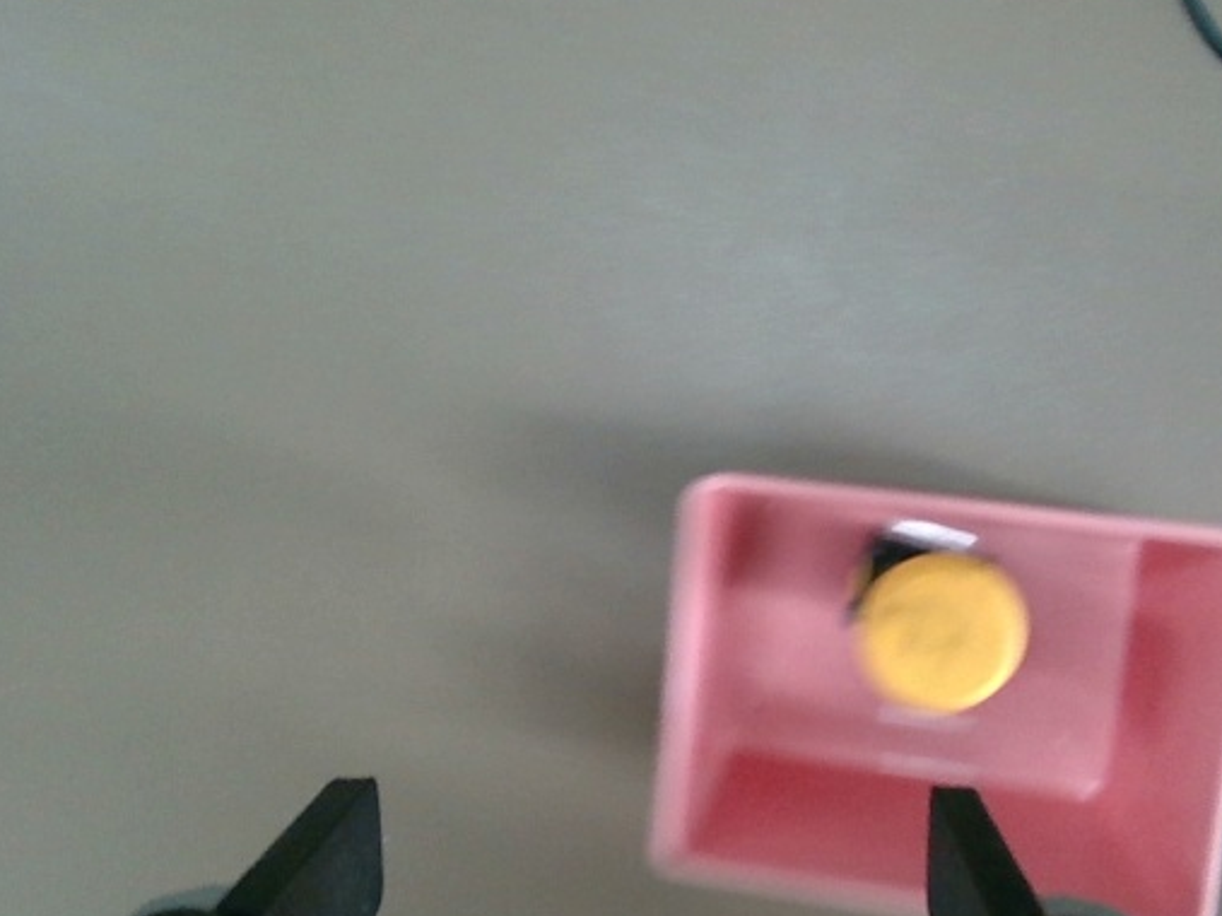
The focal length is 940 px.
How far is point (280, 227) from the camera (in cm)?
32.4
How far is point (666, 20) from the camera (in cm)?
30.2
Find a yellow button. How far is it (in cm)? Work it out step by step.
Pixel: (936, 630)
Edge pixels: (941, 555), (941, 712)
Span in the image = 712 - 555 = 157 px
Real span: about 3.8 cm
Distance = focal length * real span / span in the image = 940 * 3.8 / 157 = 22.8 cm
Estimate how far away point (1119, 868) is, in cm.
26.7
